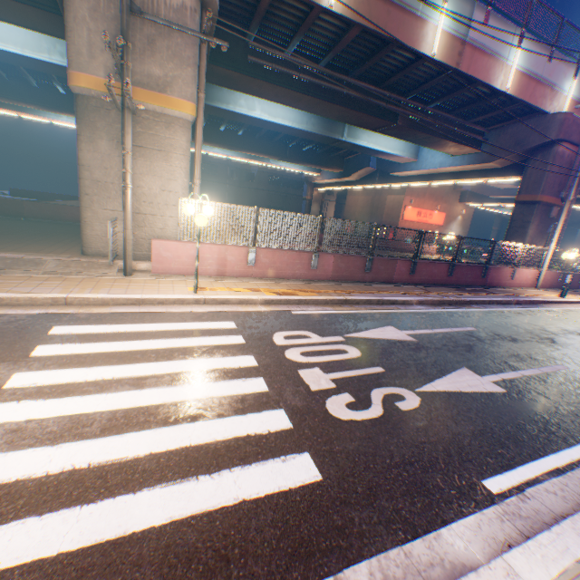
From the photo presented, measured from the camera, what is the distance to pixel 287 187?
54000 millimetres

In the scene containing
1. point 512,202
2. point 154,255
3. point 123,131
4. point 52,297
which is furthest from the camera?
point 512,202

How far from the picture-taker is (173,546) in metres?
2.11

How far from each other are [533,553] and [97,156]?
11.3m

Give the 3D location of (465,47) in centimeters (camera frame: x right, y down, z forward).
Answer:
(771, -1065, 1274)

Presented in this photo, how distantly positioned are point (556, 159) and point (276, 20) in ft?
53.7

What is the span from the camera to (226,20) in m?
11.7

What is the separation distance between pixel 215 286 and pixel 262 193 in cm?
4709

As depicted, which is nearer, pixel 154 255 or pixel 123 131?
pixel 123 131

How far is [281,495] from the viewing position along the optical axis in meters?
2.60

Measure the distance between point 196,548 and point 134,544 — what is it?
0.44 metres

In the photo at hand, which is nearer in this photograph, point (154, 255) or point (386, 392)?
point (386, 392)

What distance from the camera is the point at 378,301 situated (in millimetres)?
9227

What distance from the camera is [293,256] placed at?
9.97 m

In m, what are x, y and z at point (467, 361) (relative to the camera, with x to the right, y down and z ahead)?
(3.65, 1.46, 5.97)

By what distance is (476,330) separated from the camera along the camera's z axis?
8070 millimetres

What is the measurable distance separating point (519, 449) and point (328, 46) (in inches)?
618

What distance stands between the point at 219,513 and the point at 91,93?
33.8 feet

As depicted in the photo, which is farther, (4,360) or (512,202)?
(512,202)

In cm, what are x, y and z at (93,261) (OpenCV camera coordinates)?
(-553, -80, 817)

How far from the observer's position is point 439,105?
17.0 m

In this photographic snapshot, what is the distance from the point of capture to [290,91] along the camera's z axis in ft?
45.5

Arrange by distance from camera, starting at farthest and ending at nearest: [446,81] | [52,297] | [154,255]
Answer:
[446,81] → [154,255] → [52,297]
